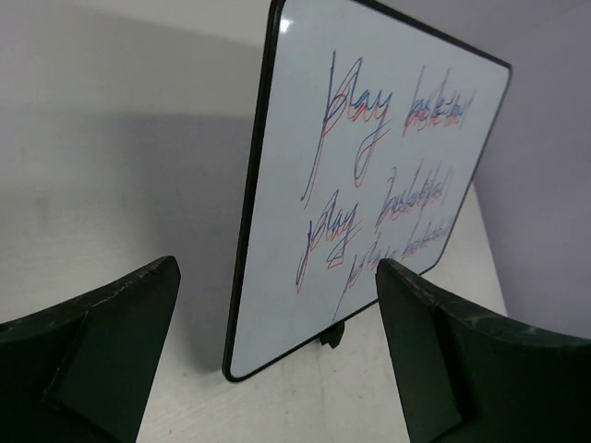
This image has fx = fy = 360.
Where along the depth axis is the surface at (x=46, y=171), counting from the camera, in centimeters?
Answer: About 26.3 centimeters.
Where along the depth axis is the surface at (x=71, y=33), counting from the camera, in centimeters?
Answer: About 29.2 centimeters.
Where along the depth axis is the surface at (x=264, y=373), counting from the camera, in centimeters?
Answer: About 35.7 centimeters.
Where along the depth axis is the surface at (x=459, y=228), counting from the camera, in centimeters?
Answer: About 73.3 centimeters.
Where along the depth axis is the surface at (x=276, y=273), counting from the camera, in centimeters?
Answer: About 28.1 centimeters.
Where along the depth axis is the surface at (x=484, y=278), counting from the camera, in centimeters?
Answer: About 76.8 centimeters.
